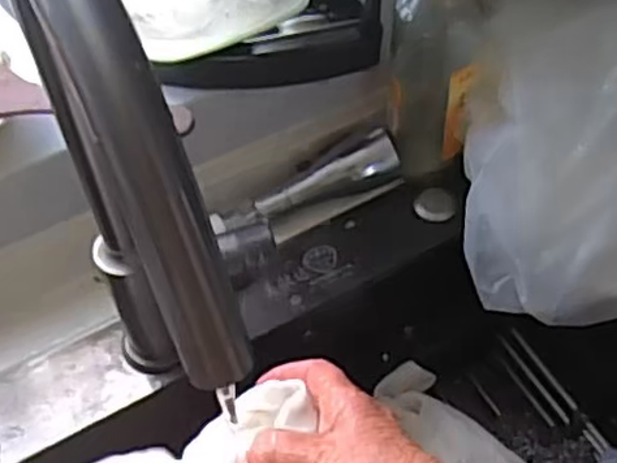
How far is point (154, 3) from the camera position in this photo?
600 millimetres

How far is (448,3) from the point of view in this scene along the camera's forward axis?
54.2 centimetres

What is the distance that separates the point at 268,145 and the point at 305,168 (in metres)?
0.034

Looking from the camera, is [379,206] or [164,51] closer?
[164,51]

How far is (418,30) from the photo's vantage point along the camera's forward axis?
1.808 feet

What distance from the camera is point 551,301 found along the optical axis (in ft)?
1.877

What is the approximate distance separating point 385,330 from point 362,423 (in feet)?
1.048

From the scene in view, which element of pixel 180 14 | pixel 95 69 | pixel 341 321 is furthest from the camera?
pixel 341 321

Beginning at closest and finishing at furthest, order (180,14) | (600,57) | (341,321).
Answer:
(600,57)
(180,14)
(341,321)

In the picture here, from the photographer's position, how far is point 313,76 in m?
0.579

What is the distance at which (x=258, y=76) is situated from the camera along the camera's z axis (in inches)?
22.06

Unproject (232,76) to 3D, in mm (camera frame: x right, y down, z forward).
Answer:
(-51, -105, 552)

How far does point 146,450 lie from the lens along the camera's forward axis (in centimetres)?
45.5

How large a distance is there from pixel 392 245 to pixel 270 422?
265 mm

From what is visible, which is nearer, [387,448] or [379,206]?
[387,448]

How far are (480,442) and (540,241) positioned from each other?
0.190 m

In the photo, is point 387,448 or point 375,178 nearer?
point 387,448

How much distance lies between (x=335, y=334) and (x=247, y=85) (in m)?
0.247

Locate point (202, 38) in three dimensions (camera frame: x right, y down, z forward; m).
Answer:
(-0.076, -0.139, 0.591)

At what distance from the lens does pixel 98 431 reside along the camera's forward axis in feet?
1.844

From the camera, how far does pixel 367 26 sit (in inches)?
22.40

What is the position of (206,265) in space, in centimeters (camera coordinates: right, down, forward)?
(-3.1, 1.1, 26.0)

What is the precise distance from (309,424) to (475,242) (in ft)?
0.700
